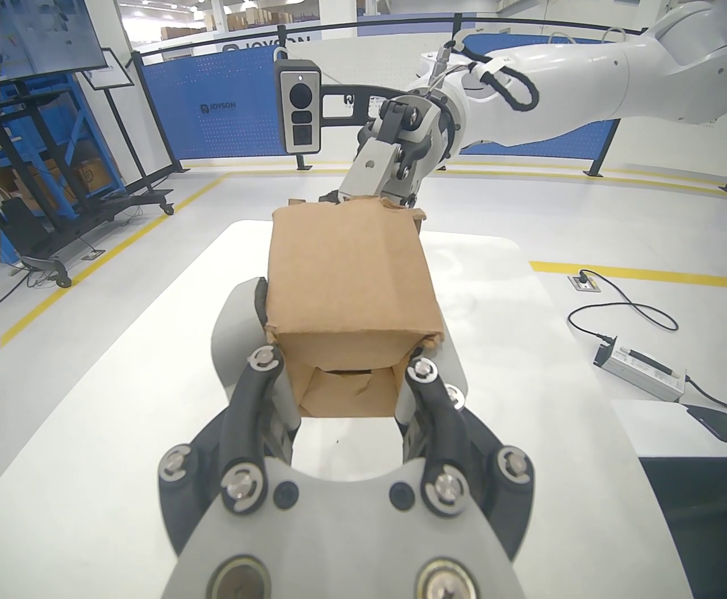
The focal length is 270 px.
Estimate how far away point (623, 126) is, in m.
2.29
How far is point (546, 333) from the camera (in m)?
0.35
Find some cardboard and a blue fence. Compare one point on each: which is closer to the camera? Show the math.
Cardboard: pixel (352, 302), depth ≈ 10.4 cm
Blue fence: pixel (216, 102), depth ≈ 256.1 cm
Compare the depths: 10.4 < 256.1
Closer to the camera: cardboard
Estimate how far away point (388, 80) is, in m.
2.24
